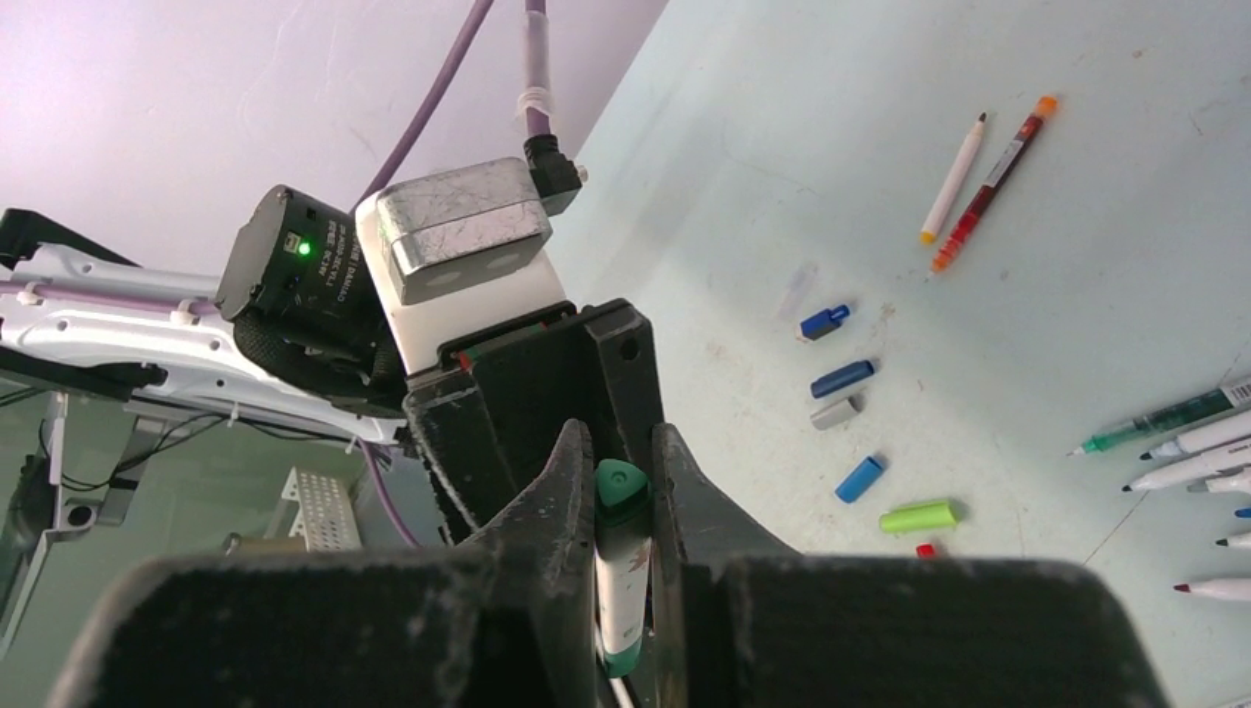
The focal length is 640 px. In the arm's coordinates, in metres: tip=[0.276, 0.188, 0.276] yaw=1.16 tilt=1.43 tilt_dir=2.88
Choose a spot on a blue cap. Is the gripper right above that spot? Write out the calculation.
Blue cap: at (866, 472)
Where the gripper would land: (1032, 561)
Offset right in the image ≈ -0.073 m
Offset up in the image ≈ 0.061 m
Image right, in the arm's axes = (cos(yaw), sin(yaw)) = (cos(1.16), sin(1.16)) = (0.399, 0.917)
Image up, in the arm's axes = (-sin(yaw), cos(yaw)) = (-0.917, 0.399)
Move = offset right × image right + offset up × image up = -0.073 × (0.399, 0.917) + 0.061 × (-0.917, 0.399) = (-0.085, -0.043) m
Target = tip + move = (0.276, 0.188) + (-0.085, -0.043) = (0.191, 0.145) m
Distance to move = √((-0.085)² + (-0.043)²) = 0.095 m
Lined up (within 0.02 m)? 0.095 ≥ 0.02, so no
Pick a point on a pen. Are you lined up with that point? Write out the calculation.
Pen: at (958, 173)
Where the gripper would land: (1032, 561)
Offset right in the image ≈ 0.025 m, ignoring height (the point only appears left of the landing spot because of the viewpoint)
Offset up in the image ≈ 0.228 m
Image right, in the arm's axes = (cos(yaw), sin(yaw)) = (cos(1.16), sin(1.16)) = (0.399, 0.917)
Image up, in the arm's axes = (-sin(yaw), cos(yaw)) = (-0.917, 0.399)
Move = offset right × image right + offset up × image up = 0.025 × (0.399, 0.917) + 0.228 × (-0.917, 0.399) = (-0.199, 0.114) m
Target = tip + move = (0.276, 0.188) + (-0.199, 0.114) = (0.077, 0.302) m
Distance to move = √((-0.199)² + 0.114²) = 0.229 m
Lined up (within 0.02 m)? 0.229 ≥ 0.02, so no
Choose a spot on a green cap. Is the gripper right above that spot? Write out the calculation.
Green cap: at (931, 515)
Where the gripper would land: (1032, 561)
Offset right in the image ≈ -0.040 m
Offset up in the image ≈ 0.029 m
Image right, in the arm's axes = (cos(yaw), sin(yaw)) = (cos(1.16), sin(1.16)) = (0.399, 0.917)
Image up, in the arm's axes = (-sin(yaw), cos(yaw)) = (-0.917, 0.399)
Move = offset right × image right + offset up × image up = -0.040 × (0.399, 0.917) + 0.029 × (-0.917, 0.399) = (-0.043, -0.025) m
Target = tip + move = (0.276, 0.188) + (-0.043, -0.025) = (0.233, 0.163) m
Distance to move = √((-0.043)² + (-0.025)²) = 0.050 m
Lined up (within 0.02 m)? 0.050 ≥ 0.02, so no
